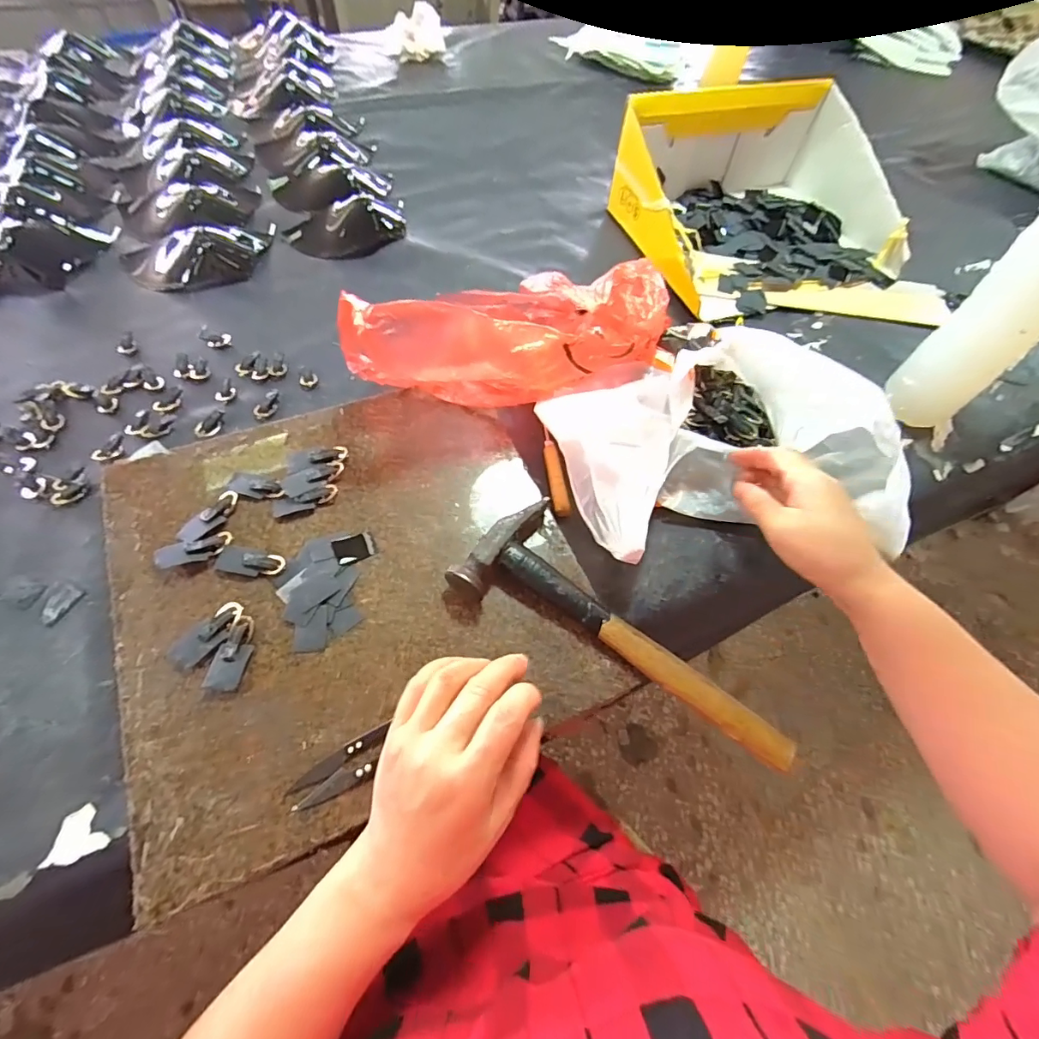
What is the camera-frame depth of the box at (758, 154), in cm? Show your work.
Edges: (606, 207), (899, 207)
Actual size across the line of sight ~ 33.5 cm
Size in the image = 899 - 606 = 293 px
Focal length ~ 480 px
Depth = focal length * actual size / size in the image = 480 * 33.5 / 293 = 54.9 cm
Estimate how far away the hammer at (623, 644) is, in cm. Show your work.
Edges: (523, 507), (786, 770)
Actual size across the line of sight ~ 24.5 cm
Size in the image = sqrt((786 - 523)**2 + (770 - 507)**2) = 372 px
Depth = focal length * actual size / size in the image = 480 * 24.5 / 372 = 31.6 cm
